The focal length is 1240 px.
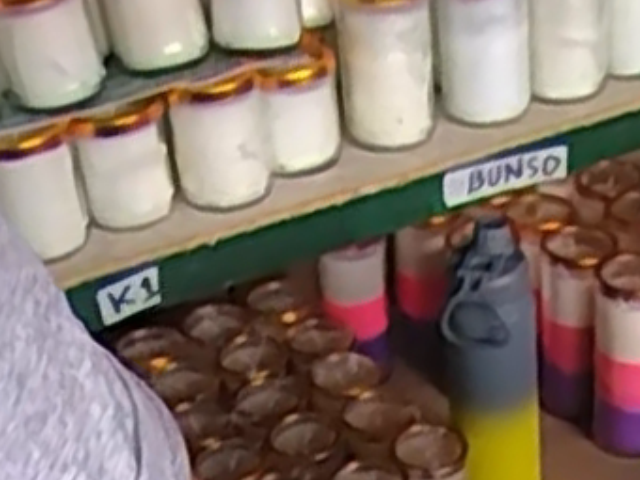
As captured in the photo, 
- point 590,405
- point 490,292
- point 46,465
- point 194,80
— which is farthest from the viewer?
point 590,405

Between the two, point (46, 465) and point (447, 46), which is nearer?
point (46, 465)

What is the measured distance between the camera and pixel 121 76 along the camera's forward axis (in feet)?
2.69

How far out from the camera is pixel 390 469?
1052mm

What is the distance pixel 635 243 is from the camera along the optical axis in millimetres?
1193

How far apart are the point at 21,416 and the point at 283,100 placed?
1.962 feet

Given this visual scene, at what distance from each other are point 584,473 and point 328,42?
1.907 feet

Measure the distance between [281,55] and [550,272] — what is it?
1.580 feet

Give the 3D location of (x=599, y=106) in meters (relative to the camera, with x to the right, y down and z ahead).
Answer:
(0.207, -0.099, 0.909)

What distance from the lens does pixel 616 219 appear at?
1.24m

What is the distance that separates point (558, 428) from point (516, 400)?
8.78 inches

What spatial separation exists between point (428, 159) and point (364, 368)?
411 millimetres

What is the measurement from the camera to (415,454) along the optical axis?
42.21 inches

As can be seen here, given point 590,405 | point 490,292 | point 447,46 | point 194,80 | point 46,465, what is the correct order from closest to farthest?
point 46,465 < point 194,80 < point 447,46 < point 490,292 < point 590,405

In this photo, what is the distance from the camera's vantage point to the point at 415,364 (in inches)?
54.15

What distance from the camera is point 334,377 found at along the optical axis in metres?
1.21

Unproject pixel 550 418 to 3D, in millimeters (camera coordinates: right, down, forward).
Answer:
(234, 182, 1247)

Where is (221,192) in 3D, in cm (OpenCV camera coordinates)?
(-6.4, -3.1, 81.1)

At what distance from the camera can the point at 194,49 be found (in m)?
0.82

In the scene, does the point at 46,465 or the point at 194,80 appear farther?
the point at 194,80

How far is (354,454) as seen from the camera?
3.548ft

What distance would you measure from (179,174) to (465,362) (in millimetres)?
355

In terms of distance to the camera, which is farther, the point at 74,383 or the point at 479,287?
the point at 479,287
